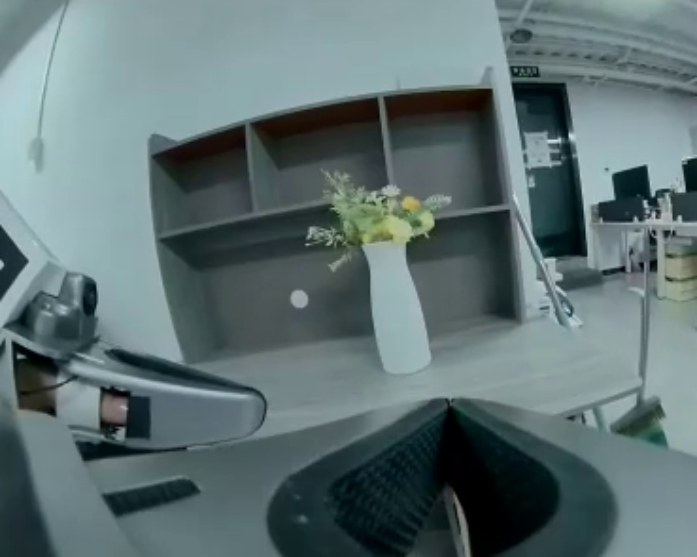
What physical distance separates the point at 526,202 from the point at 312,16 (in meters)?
0.825

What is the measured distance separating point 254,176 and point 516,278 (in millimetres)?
650

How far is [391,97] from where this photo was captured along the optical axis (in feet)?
1.829

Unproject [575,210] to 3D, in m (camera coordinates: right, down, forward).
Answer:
(2.842, -0.885, 2.795)

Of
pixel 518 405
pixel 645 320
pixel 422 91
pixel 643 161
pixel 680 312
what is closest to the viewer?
pixel 518 405

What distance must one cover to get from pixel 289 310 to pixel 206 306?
0.273 m

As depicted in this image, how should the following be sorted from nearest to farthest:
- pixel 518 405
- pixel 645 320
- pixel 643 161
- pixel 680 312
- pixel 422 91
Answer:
pixel 518 405
pixel 422 91
pixel 645 320
pixel 680 312
pixel 643 161

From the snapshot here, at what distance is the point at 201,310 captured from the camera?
866mm

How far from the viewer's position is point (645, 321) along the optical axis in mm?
596

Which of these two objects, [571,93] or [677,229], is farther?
[571,93]

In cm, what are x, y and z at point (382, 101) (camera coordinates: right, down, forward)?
(5.3, -38.2, 55.6)

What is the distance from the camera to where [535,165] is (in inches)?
113.94

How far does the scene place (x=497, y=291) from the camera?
670mm

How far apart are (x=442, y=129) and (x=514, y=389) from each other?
0.634 metres

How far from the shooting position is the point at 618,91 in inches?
89.30

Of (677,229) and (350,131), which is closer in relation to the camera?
(350,131)

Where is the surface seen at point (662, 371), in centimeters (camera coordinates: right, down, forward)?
(164.5, 56.8, 90.4)

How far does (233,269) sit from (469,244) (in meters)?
0.661

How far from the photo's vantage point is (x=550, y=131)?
108.74 inches

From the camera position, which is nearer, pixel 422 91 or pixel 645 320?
pixel 422 91

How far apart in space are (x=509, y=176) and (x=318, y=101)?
1.763ft

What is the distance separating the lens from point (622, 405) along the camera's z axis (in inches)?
34.35

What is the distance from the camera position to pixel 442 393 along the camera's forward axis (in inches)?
15.78
